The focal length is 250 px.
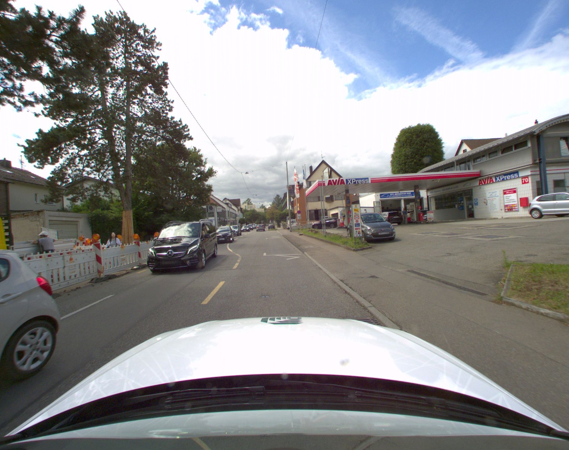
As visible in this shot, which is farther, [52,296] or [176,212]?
[176,212]

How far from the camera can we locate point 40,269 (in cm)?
290

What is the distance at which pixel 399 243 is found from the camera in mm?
11755

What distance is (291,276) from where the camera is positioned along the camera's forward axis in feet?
24.1

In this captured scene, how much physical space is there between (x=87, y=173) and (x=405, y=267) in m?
24.6

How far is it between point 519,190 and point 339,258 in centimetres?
1865

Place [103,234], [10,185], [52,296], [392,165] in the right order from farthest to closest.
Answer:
[392,165] → [10,185] → [103,234] → [52,296]

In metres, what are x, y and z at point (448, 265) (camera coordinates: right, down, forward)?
(4.46, 1.11, 6.99)

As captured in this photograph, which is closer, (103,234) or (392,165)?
(103,234)

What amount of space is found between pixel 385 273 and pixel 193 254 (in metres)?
6.31

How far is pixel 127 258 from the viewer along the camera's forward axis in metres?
9.81

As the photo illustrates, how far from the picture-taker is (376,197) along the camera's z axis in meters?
40.7

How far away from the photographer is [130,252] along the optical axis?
33.2 ft

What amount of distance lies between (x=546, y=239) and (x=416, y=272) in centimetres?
546

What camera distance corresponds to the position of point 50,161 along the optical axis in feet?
58.6

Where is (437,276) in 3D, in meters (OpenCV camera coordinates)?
(3.68, 1.24, 6.17)

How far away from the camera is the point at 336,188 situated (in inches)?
939

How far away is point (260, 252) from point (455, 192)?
894 inches

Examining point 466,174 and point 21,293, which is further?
point 466,174

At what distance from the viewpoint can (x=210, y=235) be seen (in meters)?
10.2

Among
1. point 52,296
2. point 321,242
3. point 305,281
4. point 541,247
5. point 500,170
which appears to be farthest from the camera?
point 500,170

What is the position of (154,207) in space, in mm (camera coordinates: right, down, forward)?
(-15217, -2067, 28746)

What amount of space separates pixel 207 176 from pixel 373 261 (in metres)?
28.1
